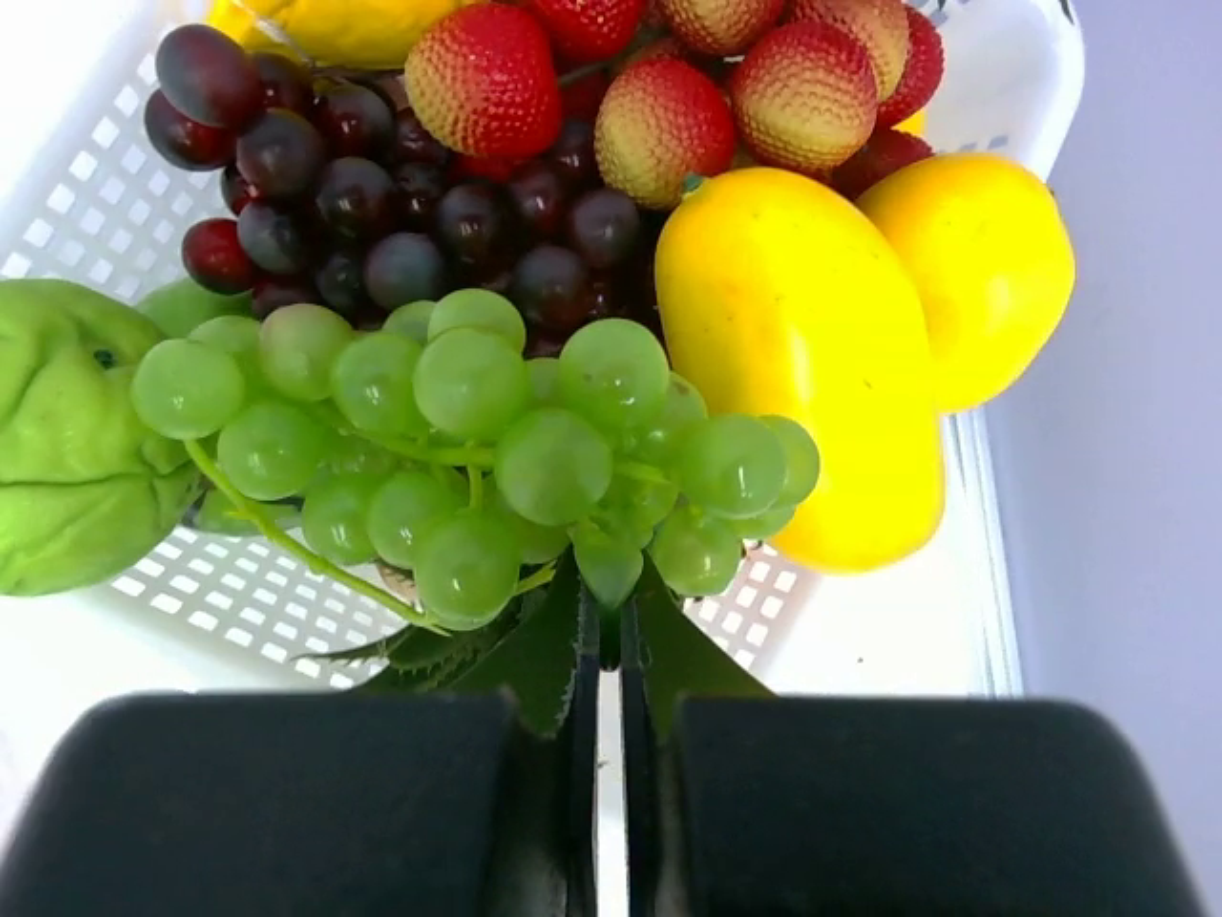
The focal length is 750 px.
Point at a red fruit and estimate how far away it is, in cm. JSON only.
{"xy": [482, 75], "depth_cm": 17.8}
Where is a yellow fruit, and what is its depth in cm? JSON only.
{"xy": [787, 300], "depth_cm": 16.5}
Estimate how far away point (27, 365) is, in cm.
14.0
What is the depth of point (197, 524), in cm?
22.0
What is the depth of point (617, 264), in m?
0.192
